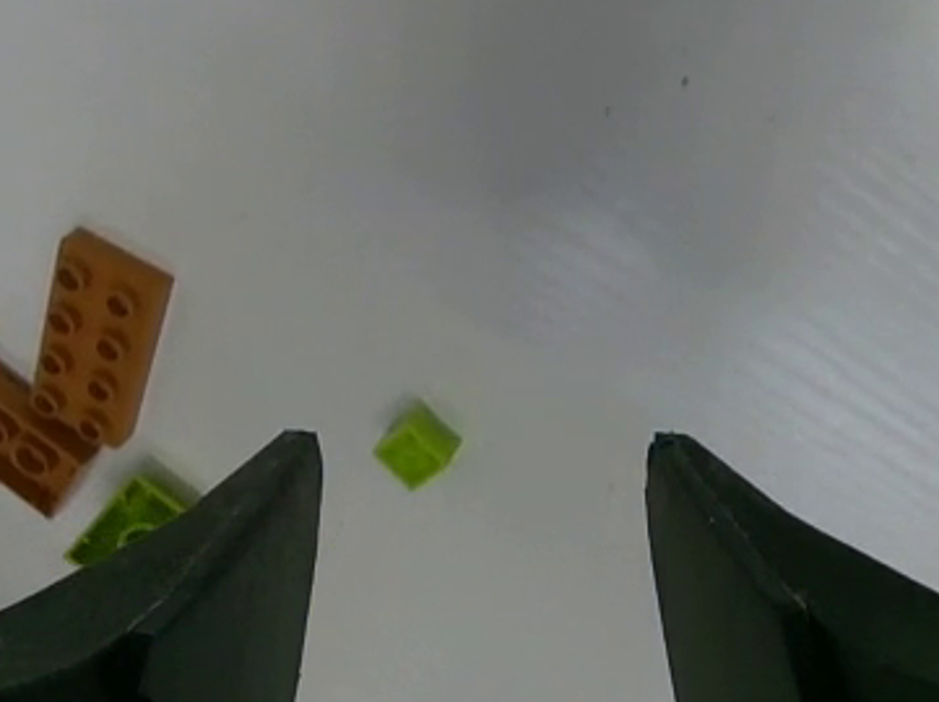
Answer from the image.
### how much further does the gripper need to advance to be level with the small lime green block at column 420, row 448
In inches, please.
2.8 inches.

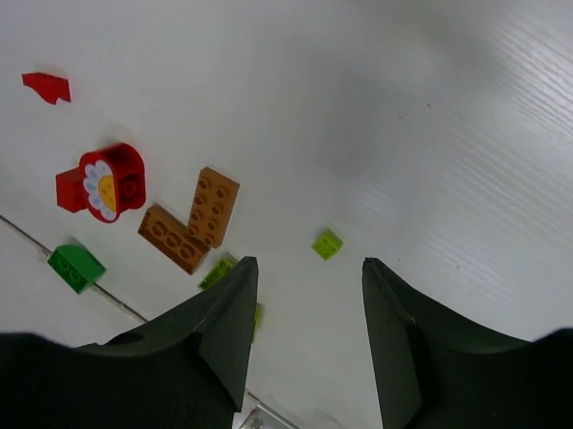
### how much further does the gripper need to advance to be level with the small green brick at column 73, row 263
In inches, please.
5.0 inches.

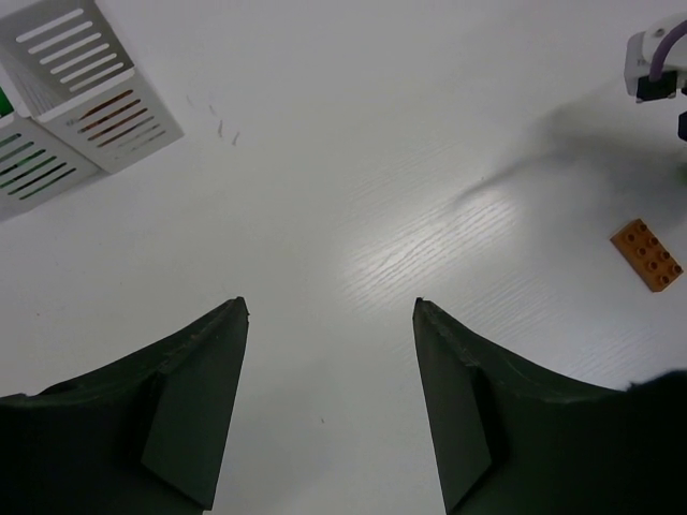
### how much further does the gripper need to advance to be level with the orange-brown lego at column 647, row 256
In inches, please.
6.5 inches.

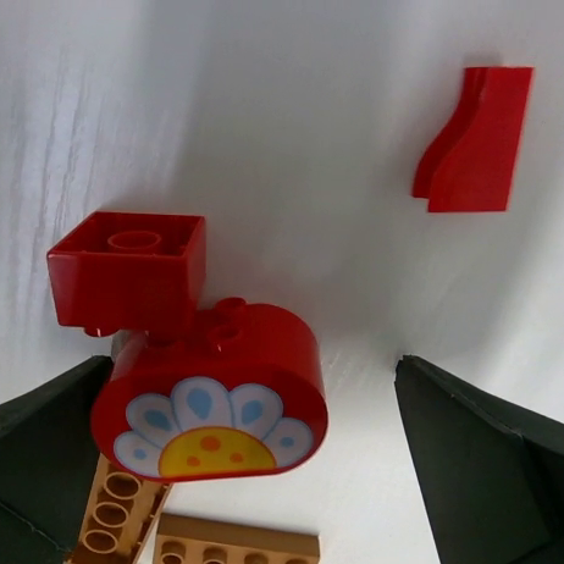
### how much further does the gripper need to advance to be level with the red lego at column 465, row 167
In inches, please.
0.5 inches.

